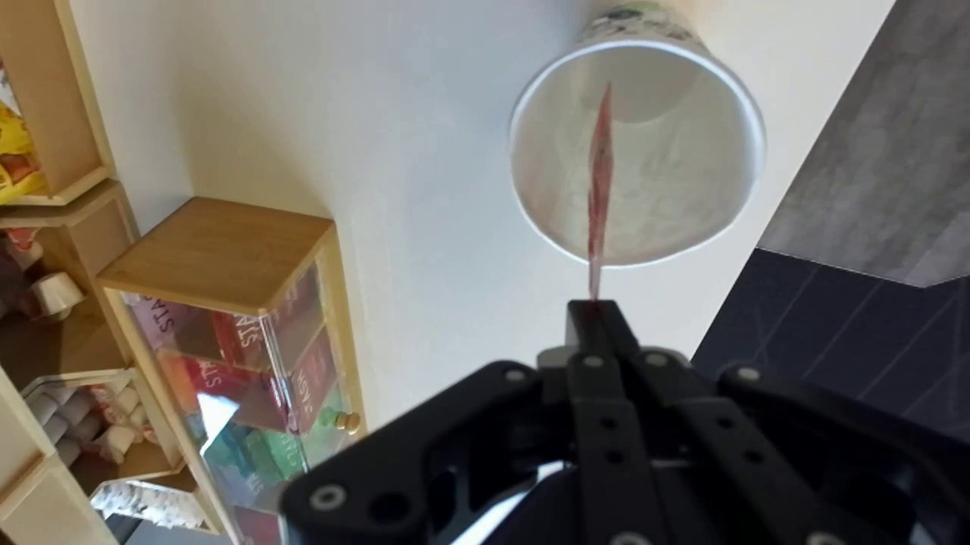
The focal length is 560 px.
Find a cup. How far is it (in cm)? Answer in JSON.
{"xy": [686, 167], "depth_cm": 24.2}
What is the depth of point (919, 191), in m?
1.118
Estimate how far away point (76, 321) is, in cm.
46.8
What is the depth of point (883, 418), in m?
0.107
